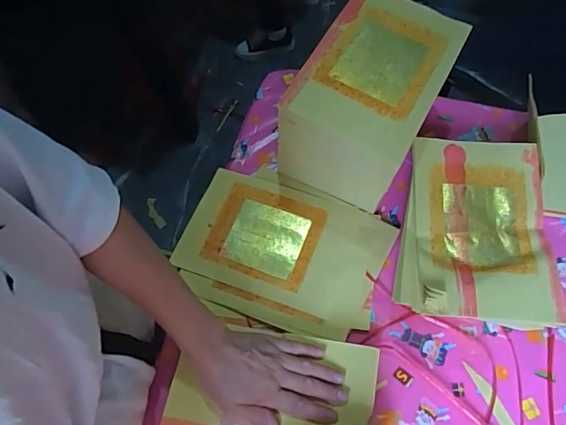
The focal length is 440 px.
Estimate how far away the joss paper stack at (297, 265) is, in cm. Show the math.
Opposite edges: (178, 240), (370, 315)
Real span ≈ 28.6 cm
Apparent span = sqrt((370 - 178)^2 + (315 - 240)^2) = 206 px
Distance = focal length * real span / apparent span = 440 * 28.6 / 206 = 61.1 cm
